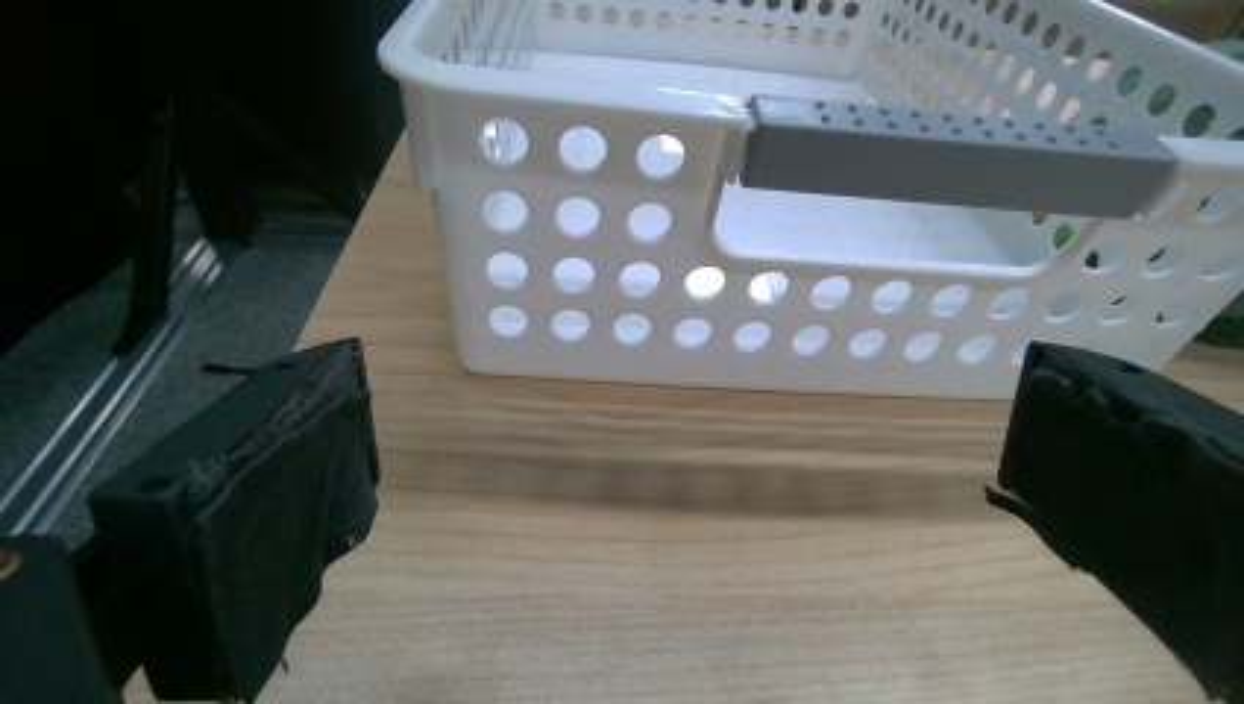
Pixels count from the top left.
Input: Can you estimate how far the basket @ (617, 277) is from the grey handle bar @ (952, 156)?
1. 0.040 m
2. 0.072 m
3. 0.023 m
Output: 2. 0.072 m
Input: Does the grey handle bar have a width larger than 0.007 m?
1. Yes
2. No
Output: 1. Yes
